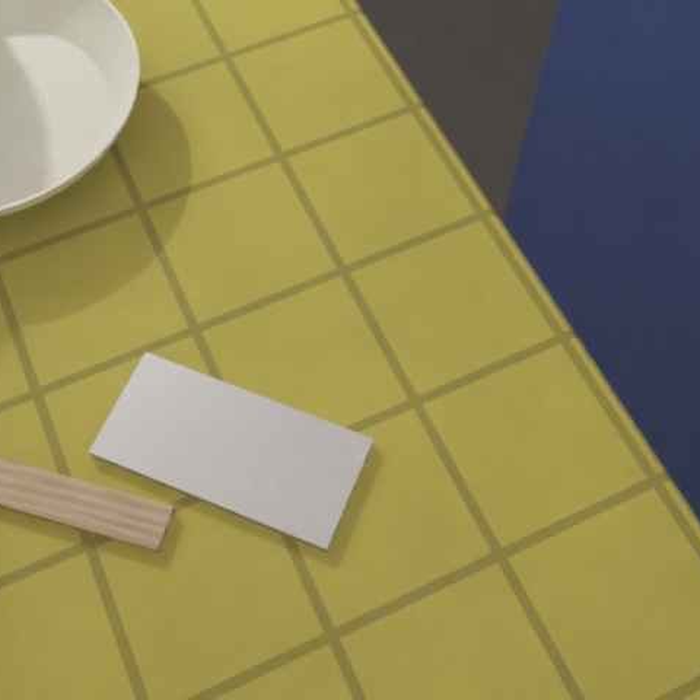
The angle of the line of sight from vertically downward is 27°.
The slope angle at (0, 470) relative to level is 0°.
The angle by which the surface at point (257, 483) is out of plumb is 90°.
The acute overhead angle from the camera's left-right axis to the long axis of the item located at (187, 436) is 22°.
